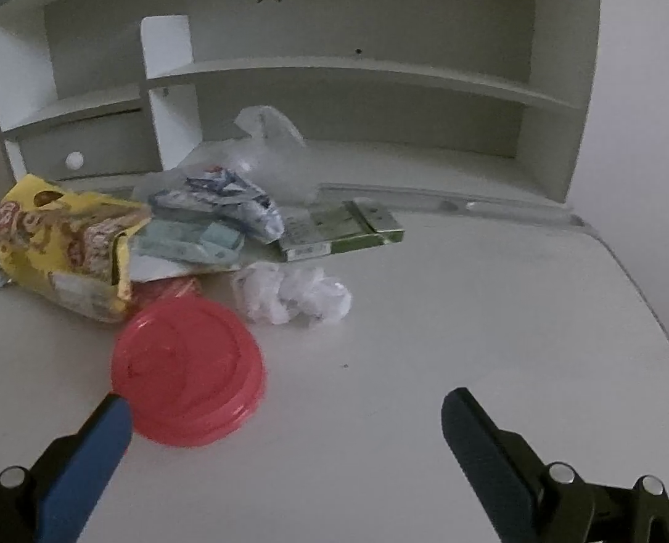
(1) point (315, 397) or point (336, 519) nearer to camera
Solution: point (336, 519)
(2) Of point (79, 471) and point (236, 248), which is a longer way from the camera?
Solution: point (236, 248)
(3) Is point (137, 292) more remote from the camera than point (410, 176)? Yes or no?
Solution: no
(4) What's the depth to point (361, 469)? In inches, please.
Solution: 6.1 inches
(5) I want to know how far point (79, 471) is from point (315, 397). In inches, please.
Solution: 5.2 inches
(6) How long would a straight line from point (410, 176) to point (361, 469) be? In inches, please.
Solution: 13.3 inches
